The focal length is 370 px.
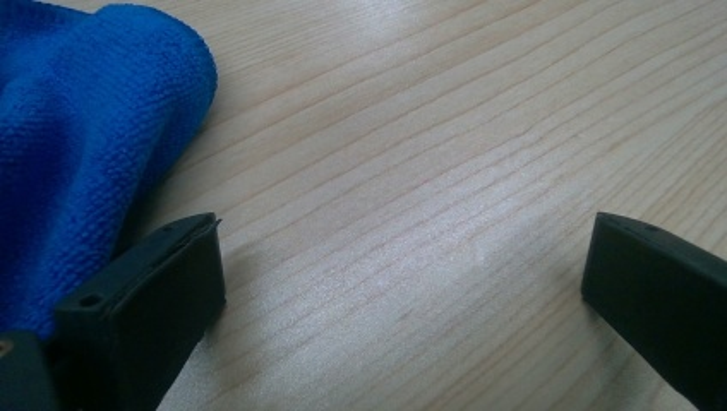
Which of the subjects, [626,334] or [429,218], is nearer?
[626,334]

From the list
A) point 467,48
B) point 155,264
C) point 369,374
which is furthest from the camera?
point 467,48

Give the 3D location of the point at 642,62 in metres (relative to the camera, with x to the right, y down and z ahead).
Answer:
(0.099, -0.051, 0.132)

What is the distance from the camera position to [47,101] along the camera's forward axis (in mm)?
98

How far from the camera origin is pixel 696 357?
0.199 feet

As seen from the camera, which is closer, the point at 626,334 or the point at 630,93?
the point at 626,334

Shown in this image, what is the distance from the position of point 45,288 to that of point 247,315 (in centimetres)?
4.2

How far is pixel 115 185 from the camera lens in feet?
0.27

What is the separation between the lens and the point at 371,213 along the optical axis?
10.7cm

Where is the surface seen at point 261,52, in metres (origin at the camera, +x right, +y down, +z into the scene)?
(-0.038, -0.056, 0.136)

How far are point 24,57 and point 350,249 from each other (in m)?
0.11

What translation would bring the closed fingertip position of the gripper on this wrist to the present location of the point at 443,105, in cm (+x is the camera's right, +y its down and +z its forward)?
(1.7, -4.1, 1.1)

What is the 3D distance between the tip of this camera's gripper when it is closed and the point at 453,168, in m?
0.03

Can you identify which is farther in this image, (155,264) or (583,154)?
(583,154)

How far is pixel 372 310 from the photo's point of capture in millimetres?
95

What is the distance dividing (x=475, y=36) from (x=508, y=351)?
11.0 centimetres

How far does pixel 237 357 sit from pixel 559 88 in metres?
0.13

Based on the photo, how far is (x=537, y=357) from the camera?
9.0cm

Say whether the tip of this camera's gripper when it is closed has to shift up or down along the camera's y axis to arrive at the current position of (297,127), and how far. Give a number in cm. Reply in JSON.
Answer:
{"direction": "up", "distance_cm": 3.3}

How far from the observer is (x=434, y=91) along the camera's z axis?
0.13 metres

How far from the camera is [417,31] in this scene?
0.14 metres

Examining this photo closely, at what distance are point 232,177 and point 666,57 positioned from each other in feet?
0.51

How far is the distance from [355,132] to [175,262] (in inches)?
2.76

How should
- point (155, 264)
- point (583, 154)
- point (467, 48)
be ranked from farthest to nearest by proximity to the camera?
point (467, 48)
point (583, 154)
point (155, 264)

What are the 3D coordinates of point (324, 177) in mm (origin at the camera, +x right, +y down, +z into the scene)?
(-12, -9, 112)

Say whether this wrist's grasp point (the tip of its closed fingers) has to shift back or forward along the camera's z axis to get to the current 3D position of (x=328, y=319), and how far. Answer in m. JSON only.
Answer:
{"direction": "back", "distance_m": 0.019}

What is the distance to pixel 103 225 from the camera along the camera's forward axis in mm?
79
